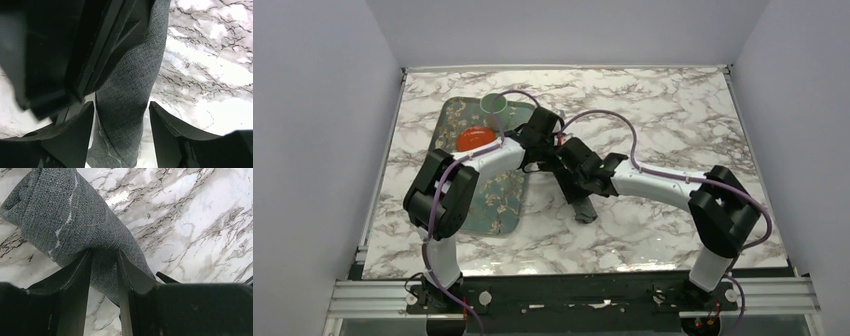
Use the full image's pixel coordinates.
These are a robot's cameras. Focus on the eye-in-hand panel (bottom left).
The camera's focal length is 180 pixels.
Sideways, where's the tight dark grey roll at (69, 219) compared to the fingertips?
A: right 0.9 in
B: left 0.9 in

B

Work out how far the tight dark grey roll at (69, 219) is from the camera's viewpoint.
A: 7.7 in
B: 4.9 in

B

